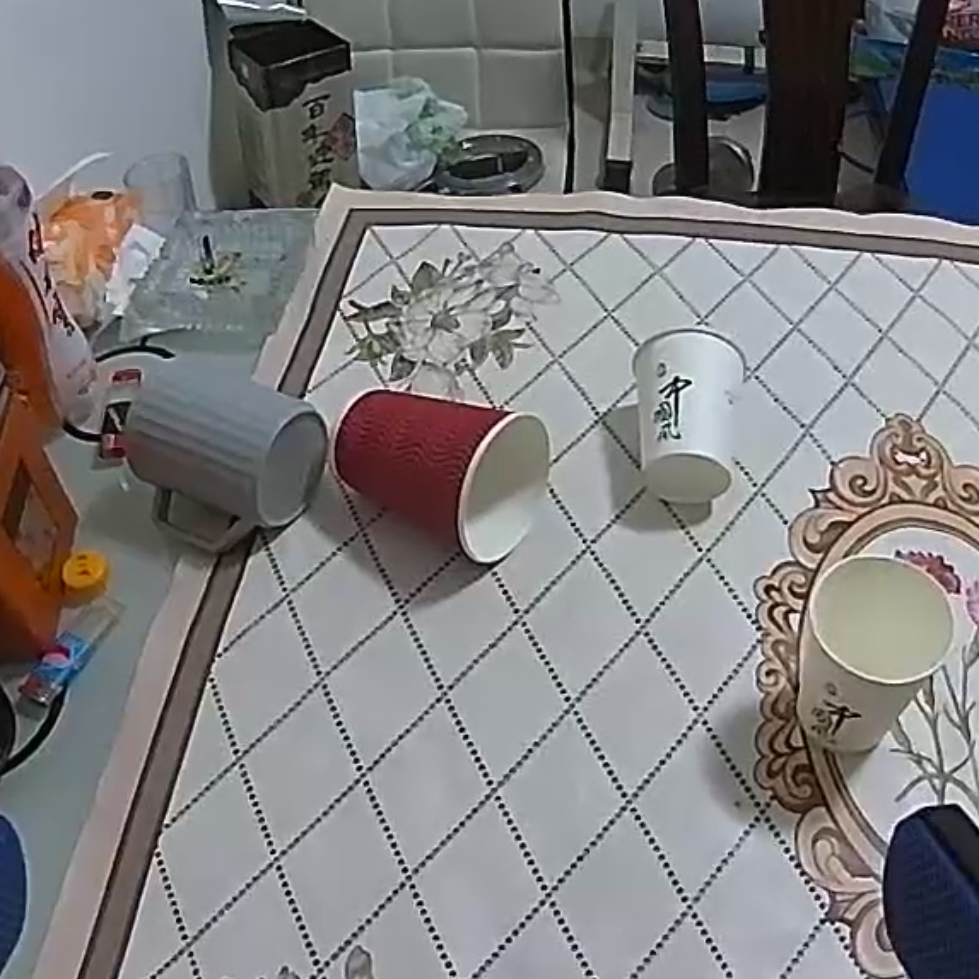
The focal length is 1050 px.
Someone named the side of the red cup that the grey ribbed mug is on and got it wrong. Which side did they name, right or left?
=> right
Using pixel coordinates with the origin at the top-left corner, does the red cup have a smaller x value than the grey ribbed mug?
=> no
